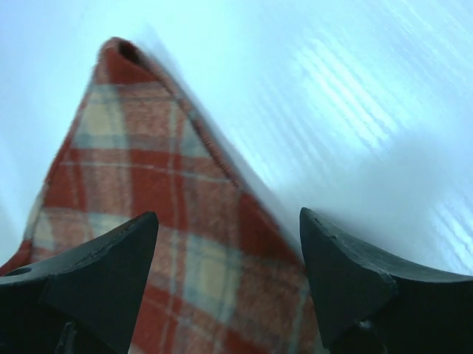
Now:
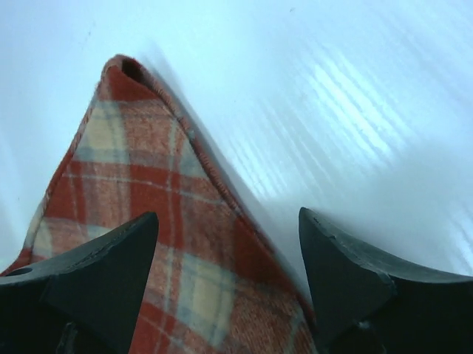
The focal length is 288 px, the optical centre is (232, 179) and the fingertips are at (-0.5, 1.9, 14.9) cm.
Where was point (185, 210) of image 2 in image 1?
[188, 191]
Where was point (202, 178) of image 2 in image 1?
[205, 157]
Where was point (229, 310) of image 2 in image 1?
[236, 286]
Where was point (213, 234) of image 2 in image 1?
[218, 213]
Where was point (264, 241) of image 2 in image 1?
[269, 218]
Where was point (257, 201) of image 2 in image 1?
[260, 180]
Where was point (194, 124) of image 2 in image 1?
[193, 105]
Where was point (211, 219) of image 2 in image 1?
[215, 198]
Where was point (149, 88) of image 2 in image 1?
[147, 71]
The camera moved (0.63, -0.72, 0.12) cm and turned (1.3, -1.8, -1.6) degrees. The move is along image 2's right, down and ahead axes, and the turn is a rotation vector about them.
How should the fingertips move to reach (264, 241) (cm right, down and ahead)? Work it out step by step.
Match in image 1: (269, 218)
Lens distortion: small
Without the rotation = (269, 218) rotated by (-1.3, 1.8, 1.6) degrees = (277, 226)
Parallax in y = 226 - 241 = -15 px
Pixels from centre = 226 - 179 = 47 px
Depth = (focal length · move down - pixels from centre · move ahead) / parallax = (288 · (-0.72) - 47 · 0.12) / (-15) = (-207.36 - 5.64) / (-15) = -213 / (-15) = 14.2 cm
Right of the camera = (x - centre x) · depth / focal length = (264 - 232) · 14.2 / 288 = 1.6 cm
Down from the camera = (y - centre y) · depth / focal length = (241 - 179) · 14.2 / 288 = 3.1 cm
From the fingertips = (right, down, depth) - fingertips = (1.6, 3.1, 14.2) - (-0.5, 1.9, 14.9) = (2.1, 1.2, -0.7) cm
Between the fingers? maybe
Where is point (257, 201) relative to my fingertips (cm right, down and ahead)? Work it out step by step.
Match in image 1: (260, 180)
Lens distortion: small
Without the rotation = (260, 180) rotated by (-1.3, 1.8, 1.6) degrees = (269, 187)
Parallax in y = 187 - 201 = -14 px
Pixels from centre = 187 - 179 = 8 px
Depth = (focal length · move down - pixels from centre · move ahead) / parallax = (288 · (-0.72) - 8 · 0.12) / (-14) = (-207.36 - 0.96) / (-14) = -208.32 / (-14) = 14.9 cm
Right of the camera = (x - centre x) · depth / focal length = (257 - 232) · 14.9 / 288 = 1.3 cm
Down from the camera = (y - centre y) · depth / focal length = (201 - 179) · 14.9 / 288 = 1.1 cm
From the fingertips = (right, down, depth) - fingertips = (1.3, 1.1, 14.9) - (-0.5, 1.9, 14.9) = (1.8, -0.8, 0.0) cm
Between the fingers? maybe
